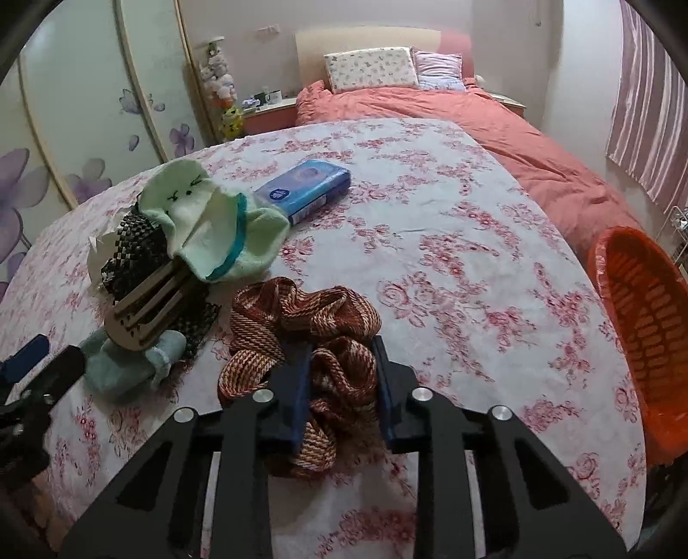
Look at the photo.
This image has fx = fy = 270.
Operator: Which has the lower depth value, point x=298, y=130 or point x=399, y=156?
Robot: point x=399, y=156
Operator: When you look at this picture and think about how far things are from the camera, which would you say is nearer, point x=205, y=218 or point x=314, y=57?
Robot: point x=205, y=218
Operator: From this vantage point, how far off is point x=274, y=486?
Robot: 9.0cm
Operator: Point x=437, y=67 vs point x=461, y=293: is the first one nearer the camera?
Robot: no
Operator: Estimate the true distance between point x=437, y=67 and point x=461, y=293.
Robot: 222.9cm
